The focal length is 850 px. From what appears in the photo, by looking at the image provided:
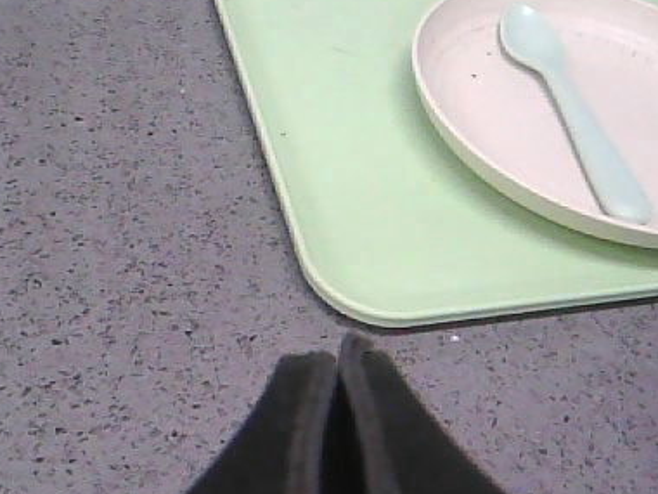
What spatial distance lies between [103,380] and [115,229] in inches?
2.71

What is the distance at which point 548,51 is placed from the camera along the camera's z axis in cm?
44.9

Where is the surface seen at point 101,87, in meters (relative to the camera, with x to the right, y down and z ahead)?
(-0.104, -0.073, 0.387)

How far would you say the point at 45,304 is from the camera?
0.303 meters

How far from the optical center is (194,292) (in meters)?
0.318

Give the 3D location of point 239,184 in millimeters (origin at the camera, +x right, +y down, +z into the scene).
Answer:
(-38, -27, 361)

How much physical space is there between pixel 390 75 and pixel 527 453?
0.210 meters

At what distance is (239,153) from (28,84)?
101 mm

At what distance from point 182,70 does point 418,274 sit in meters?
0.158

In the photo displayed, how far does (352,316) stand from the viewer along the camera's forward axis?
316 millimetres

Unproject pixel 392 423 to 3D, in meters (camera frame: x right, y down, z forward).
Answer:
(0.007, 0.020, 0.096)

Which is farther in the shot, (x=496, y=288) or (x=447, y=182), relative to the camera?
(x=447, y=182)

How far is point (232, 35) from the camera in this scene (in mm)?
409

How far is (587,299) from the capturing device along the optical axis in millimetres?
339

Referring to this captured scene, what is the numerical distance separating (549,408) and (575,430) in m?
0.012

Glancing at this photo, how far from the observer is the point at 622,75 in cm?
46.1

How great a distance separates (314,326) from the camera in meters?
0.317

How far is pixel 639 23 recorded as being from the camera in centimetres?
47.0

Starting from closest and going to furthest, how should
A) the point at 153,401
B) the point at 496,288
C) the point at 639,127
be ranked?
the point at 153,401 → the point at 496,288 → the point at 639,127

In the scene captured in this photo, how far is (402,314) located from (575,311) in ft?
0.260

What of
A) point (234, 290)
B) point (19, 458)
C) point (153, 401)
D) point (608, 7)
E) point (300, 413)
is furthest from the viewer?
point (608, 7)

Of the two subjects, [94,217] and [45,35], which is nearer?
[94,217]

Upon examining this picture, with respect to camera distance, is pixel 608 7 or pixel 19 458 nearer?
pixel 19 458
